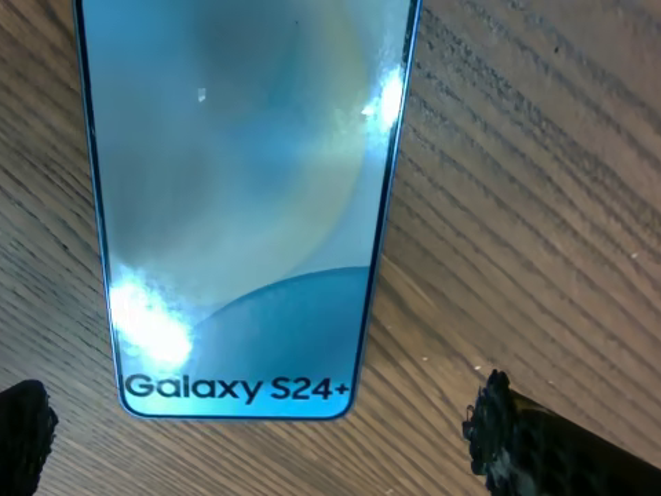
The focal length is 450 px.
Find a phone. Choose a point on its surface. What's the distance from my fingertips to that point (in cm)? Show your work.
Where the fingertips would meet: pixel (265, 407), depth: about 9.5 cm
Phone: pixel (245, 91), depth: about 10.4 cm
Forward = object depth - fingertip depth = 10.4 - 9.5 = 0.9 cm
Right of the fingertips: about -0.5 cm
Down from the fingertips: about -7.0 cm
Straight-line distance = sqrt(forward^2 + right^2 + down^2) = sqrt(0.9^2 + (-0.5)^2 + (-7.0)^2) = 7.1 cm
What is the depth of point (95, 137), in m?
0.107
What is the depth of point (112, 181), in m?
0.112
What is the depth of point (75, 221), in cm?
12.4
